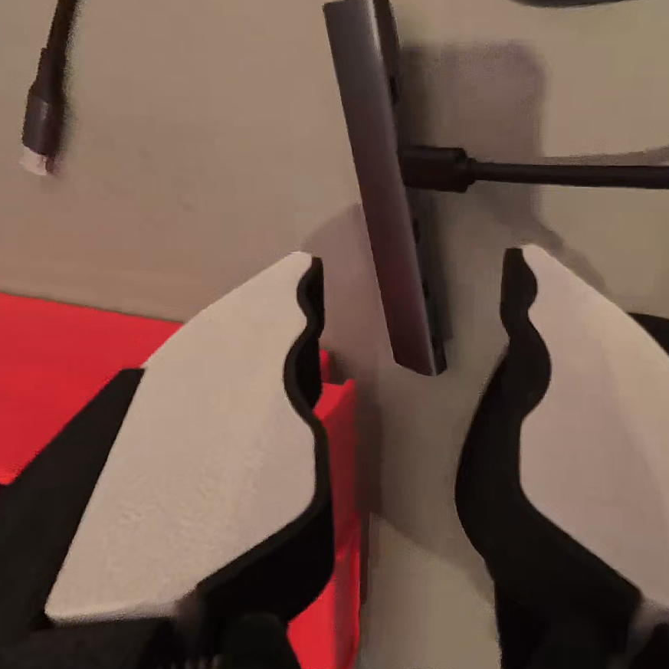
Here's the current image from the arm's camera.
Judging by eye, the point at (x=414, y=434) is 25 centimetres from the camera.
As for the point at (x=663, y=611) and the point at (x=286, y=21), the farther away is the point at (x=286, y=21).
Comparing how far the point at (x=516, y=205) and the point at (x=595, y=537) are from the camera, the nearer is the point at (x=595, y=537).
